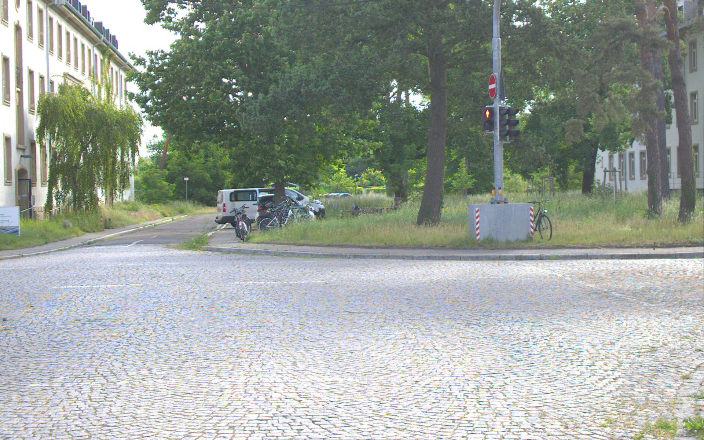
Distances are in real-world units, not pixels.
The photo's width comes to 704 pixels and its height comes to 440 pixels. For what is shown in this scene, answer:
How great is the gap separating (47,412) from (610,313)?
841 cm

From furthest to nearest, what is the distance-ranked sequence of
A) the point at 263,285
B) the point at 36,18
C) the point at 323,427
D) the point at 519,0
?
the point at 36,18 > the point at 519,0 > the point at 263,285 > the point at 323,427

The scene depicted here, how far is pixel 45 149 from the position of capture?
61.7 metres

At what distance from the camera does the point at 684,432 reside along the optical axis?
812cm

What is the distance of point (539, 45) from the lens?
33.3 meters

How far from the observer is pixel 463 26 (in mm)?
38719

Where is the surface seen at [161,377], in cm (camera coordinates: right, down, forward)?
(-152, 130, 1014)

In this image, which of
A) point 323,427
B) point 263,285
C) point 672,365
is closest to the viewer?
point 323,427

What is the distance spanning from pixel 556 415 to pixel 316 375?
2.45 meters

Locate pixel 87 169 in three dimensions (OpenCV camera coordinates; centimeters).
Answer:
(-1272, -220, 6094)

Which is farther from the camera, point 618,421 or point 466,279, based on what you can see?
point 466,279

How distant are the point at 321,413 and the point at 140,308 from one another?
840 cm

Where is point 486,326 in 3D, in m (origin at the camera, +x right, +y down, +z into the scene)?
(1.51, 1.22, 13.86)

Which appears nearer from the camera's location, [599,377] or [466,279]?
[599,377]

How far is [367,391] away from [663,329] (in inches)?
200

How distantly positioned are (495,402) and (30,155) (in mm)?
51018

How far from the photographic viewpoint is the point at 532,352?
11665mm

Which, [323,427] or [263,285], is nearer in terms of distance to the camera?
[323,427]

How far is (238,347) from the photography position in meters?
12.1

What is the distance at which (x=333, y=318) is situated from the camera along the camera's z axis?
48.9ft

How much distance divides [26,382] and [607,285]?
1143 cm

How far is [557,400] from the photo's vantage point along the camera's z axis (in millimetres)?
9264

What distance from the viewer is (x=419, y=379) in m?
10.0
